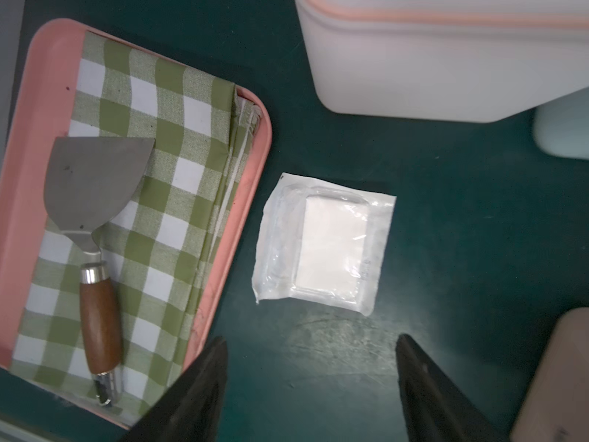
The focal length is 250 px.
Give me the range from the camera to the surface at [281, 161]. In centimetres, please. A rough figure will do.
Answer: The camera is 21 centimetres from the surface at [281, 161].
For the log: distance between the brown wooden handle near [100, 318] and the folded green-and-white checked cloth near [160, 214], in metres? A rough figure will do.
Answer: Looks like 0.09 metres.
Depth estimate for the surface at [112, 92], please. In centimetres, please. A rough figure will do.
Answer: I'd say 21 centimetres.
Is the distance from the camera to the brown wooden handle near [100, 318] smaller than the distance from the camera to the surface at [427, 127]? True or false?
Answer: false
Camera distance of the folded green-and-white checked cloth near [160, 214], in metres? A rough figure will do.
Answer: It's roughly 0.22 metres from the lens.
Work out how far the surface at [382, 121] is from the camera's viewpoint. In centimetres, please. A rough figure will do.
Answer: It's about 19 centimetres away.
